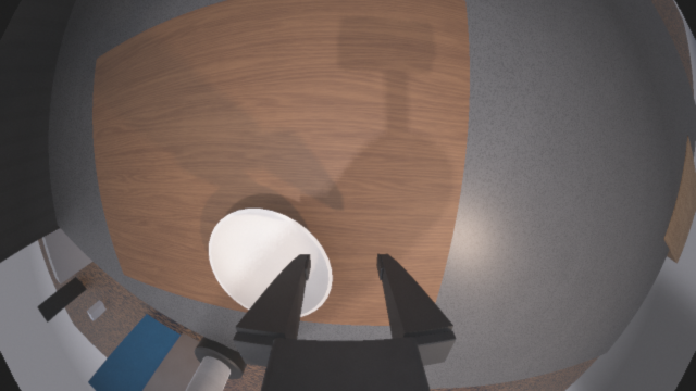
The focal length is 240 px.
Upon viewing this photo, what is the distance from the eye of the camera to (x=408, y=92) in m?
0.180

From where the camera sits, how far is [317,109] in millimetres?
187

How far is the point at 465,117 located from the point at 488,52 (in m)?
0.072

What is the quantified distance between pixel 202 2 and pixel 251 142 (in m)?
0.173

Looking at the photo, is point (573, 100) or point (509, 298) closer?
point (573, 100)

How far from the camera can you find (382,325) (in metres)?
0.250

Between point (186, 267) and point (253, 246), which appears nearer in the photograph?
point (253, 246)

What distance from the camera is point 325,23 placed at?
165 mm

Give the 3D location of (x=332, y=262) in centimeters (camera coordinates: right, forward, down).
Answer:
(-1.5, 22.6, 6.6)

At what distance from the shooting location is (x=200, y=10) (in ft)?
0.515

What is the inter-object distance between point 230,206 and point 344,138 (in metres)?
0.129

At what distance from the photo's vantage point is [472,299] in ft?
0.783

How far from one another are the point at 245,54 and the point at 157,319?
6.732ft

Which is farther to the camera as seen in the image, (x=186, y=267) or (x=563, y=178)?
(x=186, y=267)

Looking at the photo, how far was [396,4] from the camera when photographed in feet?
0.514

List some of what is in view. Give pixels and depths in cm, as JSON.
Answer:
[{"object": "bowl", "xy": [263, 254], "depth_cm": 22.3}]

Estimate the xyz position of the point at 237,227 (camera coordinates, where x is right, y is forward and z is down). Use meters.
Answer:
(-0.105, 0.207, 0.030)

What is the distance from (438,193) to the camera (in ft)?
0.666
